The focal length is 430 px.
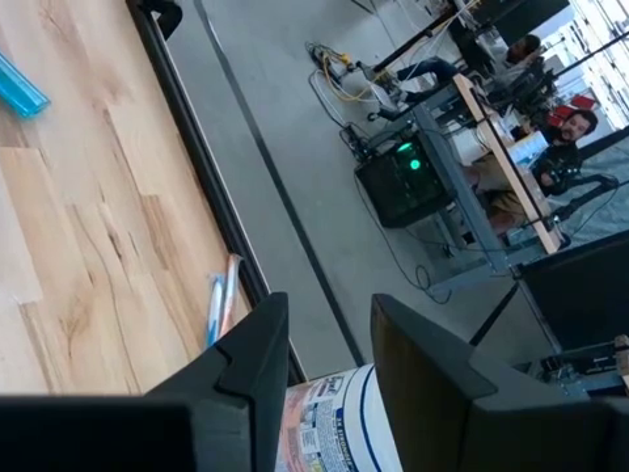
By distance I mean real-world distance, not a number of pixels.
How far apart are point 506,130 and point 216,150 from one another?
2.08m

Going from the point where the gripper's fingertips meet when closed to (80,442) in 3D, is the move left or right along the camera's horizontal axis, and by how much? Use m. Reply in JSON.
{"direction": "left", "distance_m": 0.024}

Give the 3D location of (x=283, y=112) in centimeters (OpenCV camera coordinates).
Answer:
(-20.0, -78.9, 270.7)

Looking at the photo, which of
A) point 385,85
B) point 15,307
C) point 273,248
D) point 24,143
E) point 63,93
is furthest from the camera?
point 385,85

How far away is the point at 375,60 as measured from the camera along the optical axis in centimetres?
448.7

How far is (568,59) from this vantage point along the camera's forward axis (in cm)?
359.5

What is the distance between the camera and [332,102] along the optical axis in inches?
132.34

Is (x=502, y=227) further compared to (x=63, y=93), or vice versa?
(x=502, y=227)

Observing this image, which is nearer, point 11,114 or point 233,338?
point 233,338

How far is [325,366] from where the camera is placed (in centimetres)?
197.0

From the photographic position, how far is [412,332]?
8.2cm

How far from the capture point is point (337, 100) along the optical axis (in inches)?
135.46

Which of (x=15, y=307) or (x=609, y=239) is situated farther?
(x=609, y=239)

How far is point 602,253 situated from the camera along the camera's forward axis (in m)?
4.89

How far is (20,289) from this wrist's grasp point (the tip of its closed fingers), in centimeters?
33.4

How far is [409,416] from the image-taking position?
0.08 metres

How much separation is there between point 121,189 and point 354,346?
191.0cm

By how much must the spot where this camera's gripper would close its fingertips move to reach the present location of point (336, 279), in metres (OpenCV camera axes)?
(0.110, 0.222, 2.241)

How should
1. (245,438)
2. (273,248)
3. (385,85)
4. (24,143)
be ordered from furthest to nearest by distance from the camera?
(385,85)
(273,248)
(24,143)
(245,438)

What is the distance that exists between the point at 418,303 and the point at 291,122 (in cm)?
150.2

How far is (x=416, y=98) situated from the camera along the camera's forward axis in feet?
11.50

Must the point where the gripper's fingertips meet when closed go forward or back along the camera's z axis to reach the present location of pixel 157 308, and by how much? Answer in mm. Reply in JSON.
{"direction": "forward", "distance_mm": 316}

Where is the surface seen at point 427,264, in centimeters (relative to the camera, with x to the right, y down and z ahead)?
(88.6, 22.2, 340.8)

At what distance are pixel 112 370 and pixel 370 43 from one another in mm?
4812

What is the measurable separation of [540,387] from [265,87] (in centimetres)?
279.8

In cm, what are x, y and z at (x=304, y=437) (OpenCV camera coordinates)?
(-0.8, 16.1, 33.8)

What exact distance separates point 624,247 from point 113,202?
5632mm
